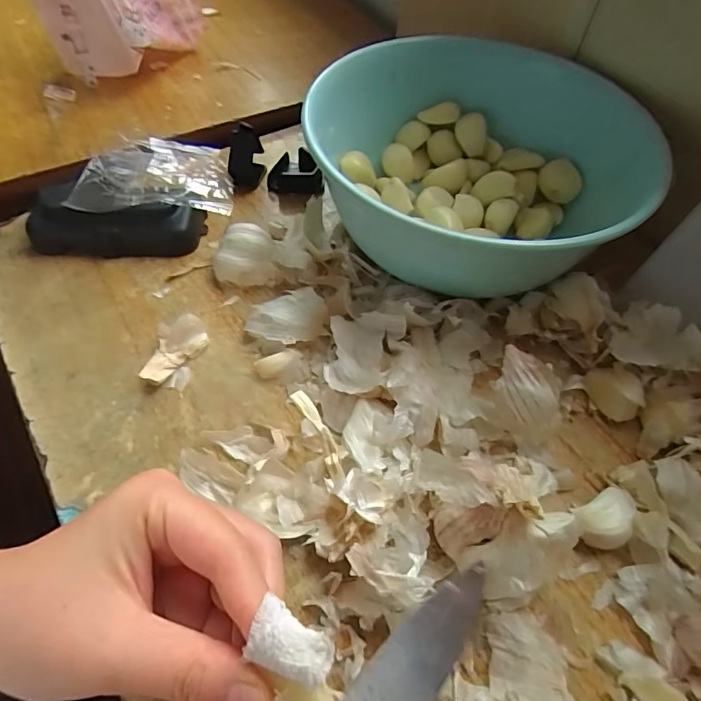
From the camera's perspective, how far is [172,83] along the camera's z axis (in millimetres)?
362

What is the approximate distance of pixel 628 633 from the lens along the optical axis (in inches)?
7.85

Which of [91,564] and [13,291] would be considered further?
[13,291]

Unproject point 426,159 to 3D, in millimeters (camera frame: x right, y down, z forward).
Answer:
(52, -132, 332)

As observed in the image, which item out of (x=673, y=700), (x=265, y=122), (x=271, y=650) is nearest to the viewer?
(x=271, y=650)

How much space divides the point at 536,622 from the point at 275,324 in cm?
18.3

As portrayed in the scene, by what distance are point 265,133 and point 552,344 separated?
251 mm

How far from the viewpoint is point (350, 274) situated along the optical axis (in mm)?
286

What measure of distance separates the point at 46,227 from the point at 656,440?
355 mm

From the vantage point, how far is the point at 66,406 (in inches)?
9.65

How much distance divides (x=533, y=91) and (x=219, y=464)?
0.888 feet

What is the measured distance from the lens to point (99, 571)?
0.156 meters

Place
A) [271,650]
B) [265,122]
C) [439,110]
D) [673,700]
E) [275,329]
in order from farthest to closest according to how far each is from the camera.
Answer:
[265,122] → [439,110] → [275,329] → [673,700] → [271,650]

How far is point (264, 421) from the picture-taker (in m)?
0.248

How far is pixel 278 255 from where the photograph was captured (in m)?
0.282

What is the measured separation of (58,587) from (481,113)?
1.074ft

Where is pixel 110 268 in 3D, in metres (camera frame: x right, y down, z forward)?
(-0.145, -0.050, 0.292)

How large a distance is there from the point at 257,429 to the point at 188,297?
9.6 cm

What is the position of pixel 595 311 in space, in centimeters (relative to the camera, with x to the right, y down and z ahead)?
(12.7, -2.0, 25.0)

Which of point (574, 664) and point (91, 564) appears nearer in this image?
point (91, 564)

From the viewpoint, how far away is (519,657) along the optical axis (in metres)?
0.193

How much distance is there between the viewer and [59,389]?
0.250 metres

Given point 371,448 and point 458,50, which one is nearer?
point 371,448
